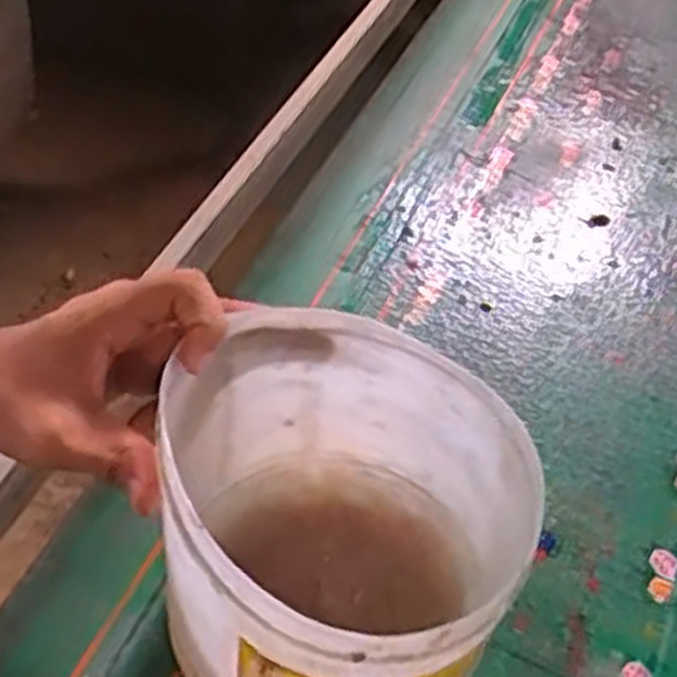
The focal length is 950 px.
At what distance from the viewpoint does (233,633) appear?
1.277ft

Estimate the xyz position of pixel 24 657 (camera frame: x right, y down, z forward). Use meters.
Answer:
(-0.171, 0.174, 0.543)

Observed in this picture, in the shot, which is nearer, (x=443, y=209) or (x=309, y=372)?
(x=309, y=372)

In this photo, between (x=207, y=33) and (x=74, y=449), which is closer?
(x=74, y=449)

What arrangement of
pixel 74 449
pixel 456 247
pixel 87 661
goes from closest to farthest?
pixel 74 449 < pixel 87 661 < pixel 456 247

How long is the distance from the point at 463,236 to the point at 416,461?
24.1 centimetres

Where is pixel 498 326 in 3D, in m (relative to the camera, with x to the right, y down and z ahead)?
(0.113, -0.009, 0.667)

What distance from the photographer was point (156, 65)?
8.122 feet

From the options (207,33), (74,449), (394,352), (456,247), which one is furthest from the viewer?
(207,33)

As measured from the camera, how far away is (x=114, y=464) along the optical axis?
16.25 inches

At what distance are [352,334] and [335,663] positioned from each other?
0.519 feet

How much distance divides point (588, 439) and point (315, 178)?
30.6 cm

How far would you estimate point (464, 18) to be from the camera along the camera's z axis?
900 millimetres

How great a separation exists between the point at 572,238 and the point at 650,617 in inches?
11.70

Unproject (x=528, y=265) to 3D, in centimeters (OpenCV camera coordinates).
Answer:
(14.2, -5.5, 69.8)

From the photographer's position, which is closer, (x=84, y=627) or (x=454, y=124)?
(x=84, y=627)

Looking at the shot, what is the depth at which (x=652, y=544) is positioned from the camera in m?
0.565

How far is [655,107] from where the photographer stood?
827 mm

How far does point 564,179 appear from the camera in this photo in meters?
0.766

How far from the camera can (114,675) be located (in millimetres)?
504

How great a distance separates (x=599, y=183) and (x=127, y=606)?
0.485m

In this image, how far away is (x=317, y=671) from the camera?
14.48 inches

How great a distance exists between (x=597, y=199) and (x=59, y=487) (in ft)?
3.518
